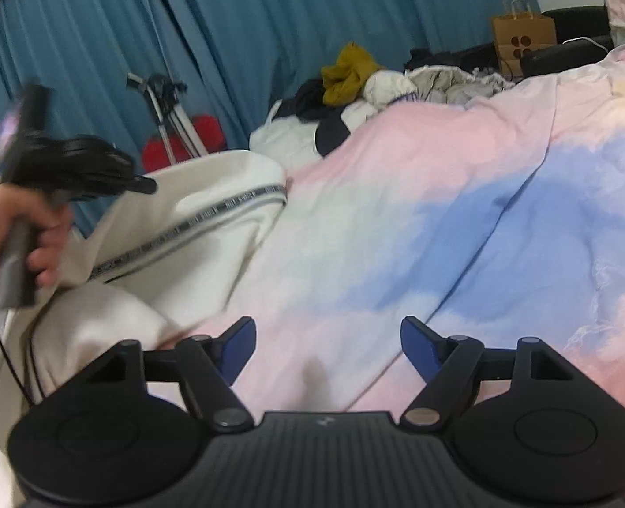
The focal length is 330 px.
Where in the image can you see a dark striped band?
[176, 231]

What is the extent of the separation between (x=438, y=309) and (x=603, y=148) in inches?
10.45

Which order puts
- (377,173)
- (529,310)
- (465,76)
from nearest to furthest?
1. (529,310)
2. (377,173)
3. (465,76)

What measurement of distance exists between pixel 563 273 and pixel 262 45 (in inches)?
57.09

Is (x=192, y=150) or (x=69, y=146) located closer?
(x=69, y=146)

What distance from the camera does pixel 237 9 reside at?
1.12m

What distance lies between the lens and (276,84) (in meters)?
1.31

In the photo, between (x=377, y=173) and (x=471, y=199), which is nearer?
(x=471, y=199)

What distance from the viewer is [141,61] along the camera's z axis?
122.1 centimetres

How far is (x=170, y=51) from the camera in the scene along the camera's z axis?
3.972ft

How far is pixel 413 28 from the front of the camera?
1.19 metres

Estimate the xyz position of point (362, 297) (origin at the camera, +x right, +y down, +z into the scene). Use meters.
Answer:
(0.035, 0.031, 0.232)

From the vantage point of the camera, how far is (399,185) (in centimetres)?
31.6

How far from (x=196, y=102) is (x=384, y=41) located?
35.21 inches

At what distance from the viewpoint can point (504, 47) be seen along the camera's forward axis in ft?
3.37

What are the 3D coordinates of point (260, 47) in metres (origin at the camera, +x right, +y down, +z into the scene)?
(-0.238, -0.897, 1.221)

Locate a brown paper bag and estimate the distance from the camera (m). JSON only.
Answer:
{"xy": [523, 37], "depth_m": 0.943}

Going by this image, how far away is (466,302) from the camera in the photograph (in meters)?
0.19

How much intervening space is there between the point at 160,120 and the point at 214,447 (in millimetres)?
1374
